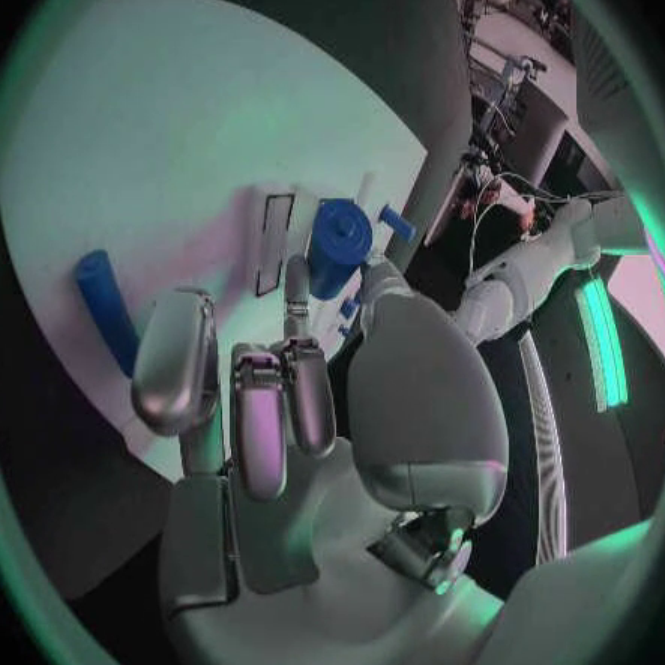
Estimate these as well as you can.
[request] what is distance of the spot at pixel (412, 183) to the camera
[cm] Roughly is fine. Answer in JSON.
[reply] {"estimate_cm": 26}
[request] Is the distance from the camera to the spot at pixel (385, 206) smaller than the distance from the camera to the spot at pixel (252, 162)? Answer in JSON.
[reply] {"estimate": false}
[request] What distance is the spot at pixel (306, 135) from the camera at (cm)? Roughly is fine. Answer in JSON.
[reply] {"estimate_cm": 9}
